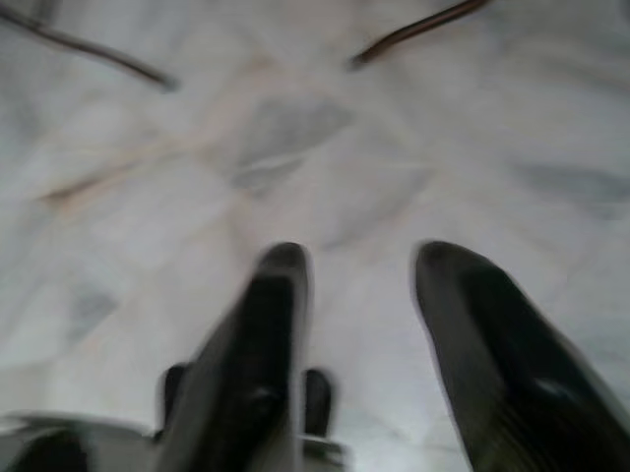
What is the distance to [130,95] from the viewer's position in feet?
2.760

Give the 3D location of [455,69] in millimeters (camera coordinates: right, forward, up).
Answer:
(287, 807, 333)

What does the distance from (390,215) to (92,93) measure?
2.258ft

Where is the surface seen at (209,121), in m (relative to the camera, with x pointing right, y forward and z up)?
(-0.218, 0.813, 0.227)

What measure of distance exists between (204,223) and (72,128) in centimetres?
37.0

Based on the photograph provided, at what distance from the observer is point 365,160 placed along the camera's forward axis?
771mm

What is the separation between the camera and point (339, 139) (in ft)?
2.563

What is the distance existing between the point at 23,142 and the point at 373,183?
2.463 ft

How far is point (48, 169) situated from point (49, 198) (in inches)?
2.49

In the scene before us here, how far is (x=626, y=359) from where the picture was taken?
0.640m

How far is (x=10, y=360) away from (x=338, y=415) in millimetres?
627

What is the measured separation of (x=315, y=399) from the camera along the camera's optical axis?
21.90 inches

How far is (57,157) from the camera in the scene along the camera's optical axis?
0.828m

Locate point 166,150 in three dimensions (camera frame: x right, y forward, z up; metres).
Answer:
(-0.304, 0.809, 0.165)

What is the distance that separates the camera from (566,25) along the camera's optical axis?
0.822 meters

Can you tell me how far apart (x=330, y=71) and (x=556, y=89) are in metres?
0.464

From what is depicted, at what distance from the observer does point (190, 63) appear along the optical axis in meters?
0.844

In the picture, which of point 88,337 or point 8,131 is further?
point 8,131

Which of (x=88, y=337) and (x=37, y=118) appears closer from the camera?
(x=88, y=337)

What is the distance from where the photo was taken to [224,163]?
792 millimetres
